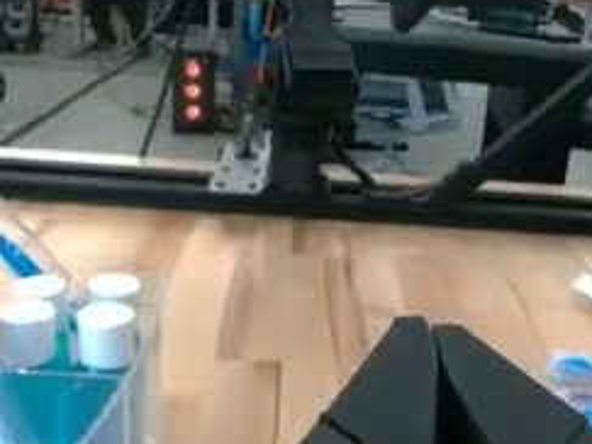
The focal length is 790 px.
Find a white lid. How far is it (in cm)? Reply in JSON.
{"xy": [103, 320], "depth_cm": 33.1}
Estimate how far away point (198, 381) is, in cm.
47.6
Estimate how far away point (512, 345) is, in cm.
55.7
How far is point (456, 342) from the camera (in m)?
0.100
